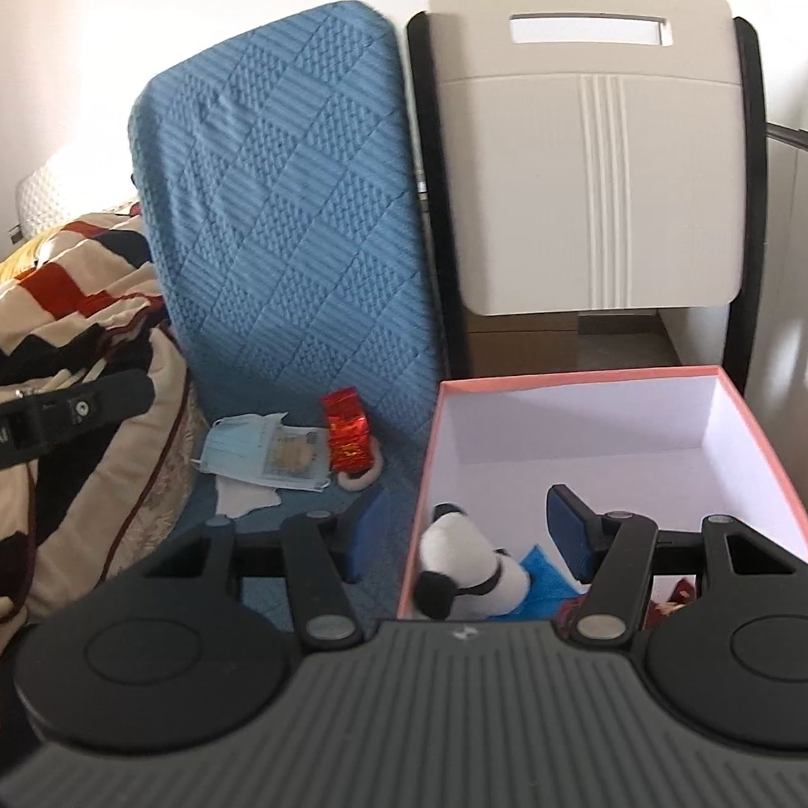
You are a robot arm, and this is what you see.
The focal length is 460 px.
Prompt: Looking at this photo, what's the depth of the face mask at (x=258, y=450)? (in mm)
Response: 542

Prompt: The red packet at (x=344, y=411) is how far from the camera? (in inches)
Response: 21.7

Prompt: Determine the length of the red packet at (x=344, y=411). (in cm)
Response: 10.1

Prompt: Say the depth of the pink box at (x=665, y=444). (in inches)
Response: 19.9

